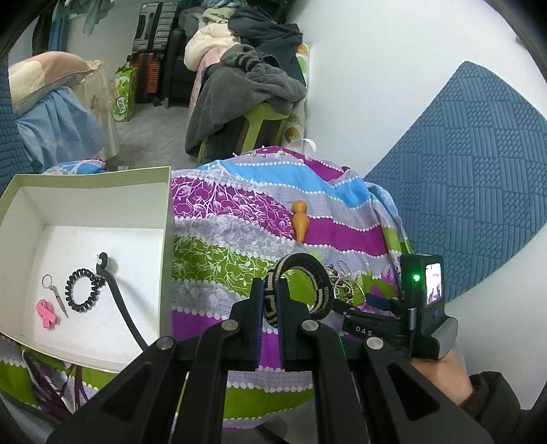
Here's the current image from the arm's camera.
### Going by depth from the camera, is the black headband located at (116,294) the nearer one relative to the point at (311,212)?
yes

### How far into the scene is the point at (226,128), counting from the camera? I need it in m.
about 0.789 meters

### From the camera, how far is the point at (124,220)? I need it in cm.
about 22.4 centimeters

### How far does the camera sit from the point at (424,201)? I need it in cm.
about 33.9 centimeters

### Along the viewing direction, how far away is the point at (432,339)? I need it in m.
about 0.133 meters

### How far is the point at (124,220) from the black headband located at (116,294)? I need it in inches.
about 4.2 inches

